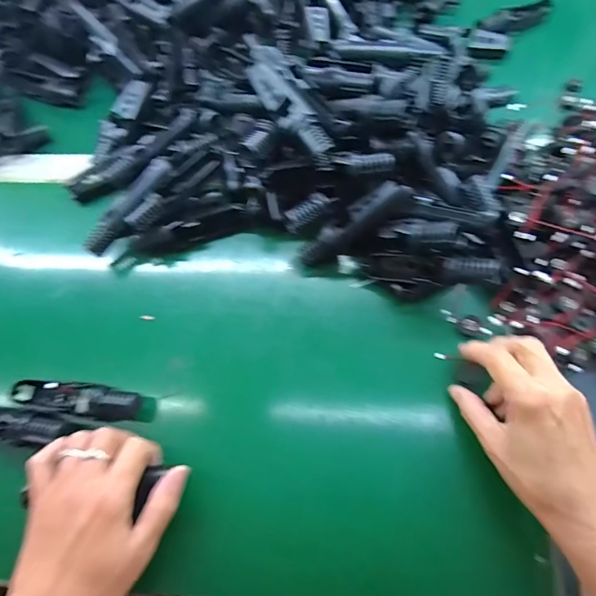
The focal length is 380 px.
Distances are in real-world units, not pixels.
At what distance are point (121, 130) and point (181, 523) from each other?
430mm

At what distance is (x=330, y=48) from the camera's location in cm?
47.8

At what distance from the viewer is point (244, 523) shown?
35.2 cm

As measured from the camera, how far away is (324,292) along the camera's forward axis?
39.3 centimetres

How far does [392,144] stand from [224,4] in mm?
356

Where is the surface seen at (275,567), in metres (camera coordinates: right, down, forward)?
(-0.020, 0.242, 0.343)

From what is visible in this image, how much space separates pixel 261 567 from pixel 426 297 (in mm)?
294

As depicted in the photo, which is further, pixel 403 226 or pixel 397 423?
pixel 397 423

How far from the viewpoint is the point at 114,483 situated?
0.918 feet

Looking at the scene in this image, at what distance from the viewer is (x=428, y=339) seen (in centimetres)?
38.2

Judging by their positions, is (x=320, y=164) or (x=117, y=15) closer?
(x=320, y=164)

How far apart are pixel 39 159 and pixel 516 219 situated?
0.587 meters

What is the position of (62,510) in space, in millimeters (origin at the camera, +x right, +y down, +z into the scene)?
(-166, 150, 269)

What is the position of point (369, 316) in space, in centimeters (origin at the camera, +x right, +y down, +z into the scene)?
(7.4, 1.9, 39.4)

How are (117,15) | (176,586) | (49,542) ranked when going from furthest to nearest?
(117,15)
(176,586)
(49,542)

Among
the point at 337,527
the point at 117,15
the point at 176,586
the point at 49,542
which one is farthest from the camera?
the point at 117,15

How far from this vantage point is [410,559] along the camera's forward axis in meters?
0.335

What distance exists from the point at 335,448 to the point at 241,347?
0.138 meters

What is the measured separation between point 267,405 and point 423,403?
0.507 ft

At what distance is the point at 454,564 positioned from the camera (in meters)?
0.321

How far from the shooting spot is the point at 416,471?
1.188 feet

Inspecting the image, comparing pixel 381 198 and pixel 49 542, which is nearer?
pixel 49 542

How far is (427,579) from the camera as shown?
1.060 ft
